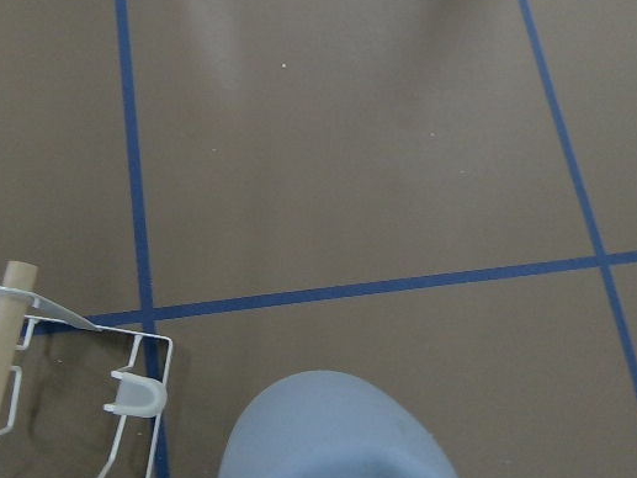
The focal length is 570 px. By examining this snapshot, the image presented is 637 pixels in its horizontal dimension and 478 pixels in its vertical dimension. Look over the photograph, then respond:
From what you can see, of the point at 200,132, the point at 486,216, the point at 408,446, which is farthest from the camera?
the point at 486,216

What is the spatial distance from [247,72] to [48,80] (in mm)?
171

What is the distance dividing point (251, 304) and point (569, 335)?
11.10 inches

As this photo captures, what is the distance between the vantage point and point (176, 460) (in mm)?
426

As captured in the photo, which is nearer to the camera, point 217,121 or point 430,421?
point 430,421

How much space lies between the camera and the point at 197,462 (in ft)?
1.405

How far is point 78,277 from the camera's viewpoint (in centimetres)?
44.6

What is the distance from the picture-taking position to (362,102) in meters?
0.535

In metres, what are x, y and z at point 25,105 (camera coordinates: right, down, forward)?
(-0.246, -0.112, 0.473)

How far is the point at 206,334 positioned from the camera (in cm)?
45.4

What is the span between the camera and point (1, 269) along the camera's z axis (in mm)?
437

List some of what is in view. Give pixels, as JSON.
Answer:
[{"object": "cup", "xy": [338, 460]}]

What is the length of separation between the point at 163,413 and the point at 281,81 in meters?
0.304

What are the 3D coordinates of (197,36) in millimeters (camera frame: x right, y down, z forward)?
(-110, -185, 520)

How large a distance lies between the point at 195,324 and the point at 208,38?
260 mm

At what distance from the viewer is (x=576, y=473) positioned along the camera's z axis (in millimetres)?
481

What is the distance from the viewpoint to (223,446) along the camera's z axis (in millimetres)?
435

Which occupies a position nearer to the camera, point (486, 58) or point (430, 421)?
point (430, 421)
